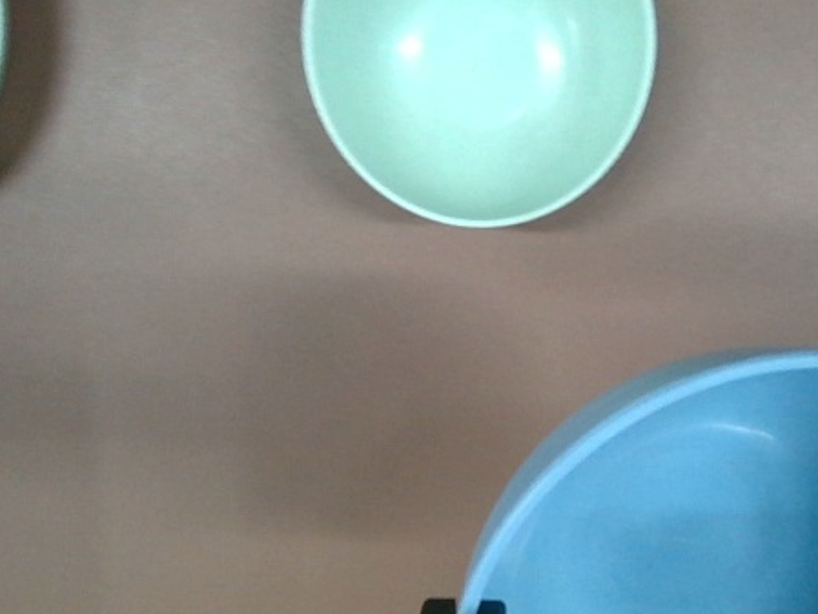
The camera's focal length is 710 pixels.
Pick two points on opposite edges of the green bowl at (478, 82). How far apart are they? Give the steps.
Actual size ≈ 13.2 cm
Opposite edges: (310, 91), (649, 91)
Size in the image = 649 − 310 = 339 px
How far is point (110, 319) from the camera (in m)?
0.353
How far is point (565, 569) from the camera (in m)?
0.187
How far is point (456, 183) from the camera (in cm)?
31.1
